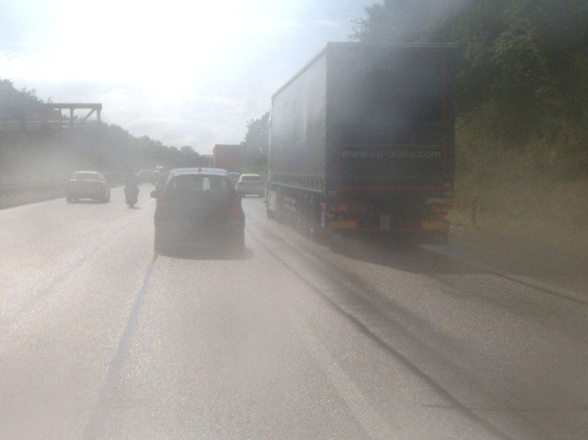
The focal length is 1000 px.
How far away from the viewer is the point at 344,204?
19625 millimetres

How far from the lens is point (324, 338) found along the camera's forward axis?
30.6 feet

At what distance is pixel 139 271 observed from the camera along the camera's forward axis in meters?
15.1

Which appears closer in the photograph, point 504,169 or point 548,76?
point 504,169

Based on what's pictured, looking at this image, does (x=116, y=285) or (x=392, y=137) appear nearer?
(x=116, y=285)

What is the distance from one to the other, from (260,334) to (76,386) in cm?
271

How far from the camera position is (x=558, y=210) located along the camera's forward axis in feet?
103

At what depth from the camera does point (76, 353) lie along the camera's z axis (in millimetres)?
8207

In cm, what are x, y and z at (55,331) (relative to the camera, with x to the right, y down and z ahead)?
(-225, 101, 937)

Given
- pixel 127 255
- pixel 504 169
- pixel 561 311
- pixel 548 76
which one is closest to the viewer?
pixel 561 311

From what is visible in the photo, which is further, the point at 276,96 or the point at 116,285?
the point at 276,96

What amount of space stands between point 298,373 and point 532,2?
3085 cm

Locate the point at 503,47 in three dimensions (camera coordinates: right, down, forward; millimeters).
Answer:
(9048, -7162, 43839)

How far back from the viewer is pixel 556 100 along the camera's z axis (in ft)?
139

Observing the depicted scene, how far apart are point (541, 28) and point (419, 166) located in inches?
1020

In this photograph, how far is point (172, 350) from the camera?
8542mm

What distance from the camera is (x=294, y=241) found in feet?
72.0

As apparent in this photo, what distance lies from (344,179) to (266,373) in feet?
39.7

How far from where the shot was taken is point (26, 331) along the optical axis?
9259 mm

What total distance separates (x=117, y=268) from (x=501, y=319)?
6910 millimetres

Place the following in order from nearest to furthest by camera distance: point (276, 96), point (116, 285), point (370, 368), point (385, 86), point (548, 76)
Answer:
point (370, 368) → point (116, 285) → point (385, 86) → point (276, 96) → point (548, 76)

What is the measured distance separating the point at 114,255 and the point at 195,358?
9895mm

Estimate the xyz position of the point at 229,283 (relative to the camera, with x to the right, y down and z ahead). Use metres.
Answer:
(-0.90, 0.84, 13.84)
